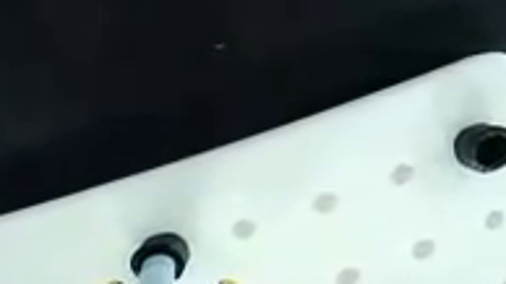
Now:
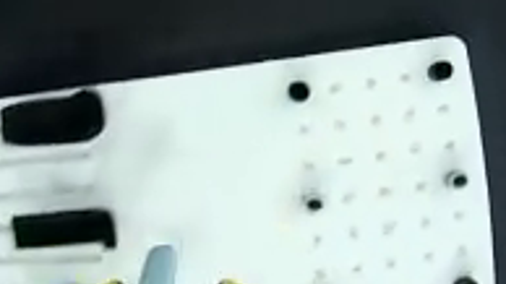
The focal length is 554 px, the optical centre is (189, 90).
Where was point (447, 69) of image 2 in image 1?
[498, 141]
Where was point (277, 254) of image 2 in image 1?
out of view
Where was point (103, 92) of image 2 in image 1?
out of view
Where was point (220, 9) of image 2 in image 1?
out of view
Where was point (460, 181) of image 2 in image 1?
out of view
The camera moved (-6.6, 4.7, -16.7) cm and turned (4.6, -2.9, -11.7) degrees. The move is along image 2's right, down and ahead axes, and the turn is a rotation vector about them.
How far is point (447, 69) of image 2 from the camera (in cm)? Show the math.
Match in image 1: (498, 141)
Lens distortion: too large to triangulate
Depth by eye ~ 27.5 cm
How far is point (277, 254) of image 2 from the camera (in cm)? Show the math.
Match in image 1: out of view, so can't triangulate
Depth by eye ~ 28.4 cm
